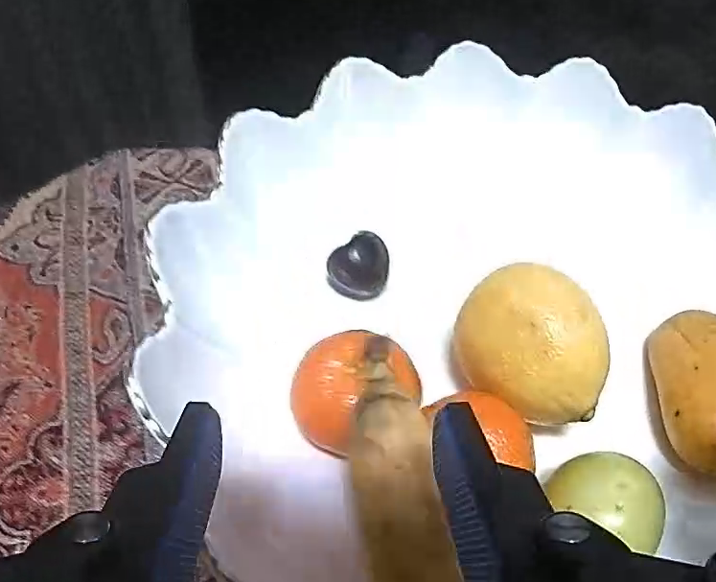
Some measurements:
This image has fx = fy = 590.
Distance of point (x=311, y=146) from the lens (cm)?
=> 25.5 cm.
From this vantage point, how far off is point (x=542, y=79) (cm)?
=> 27.5 cm.
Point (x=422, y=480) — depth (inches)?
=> 6.0 in.
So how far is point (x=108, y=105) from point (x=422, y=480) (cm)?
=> 46.6 cm.
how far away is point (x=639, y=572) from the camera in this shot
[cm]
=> 7.3 cm.
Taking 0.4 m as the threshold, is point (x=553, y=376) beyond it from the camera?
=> No.
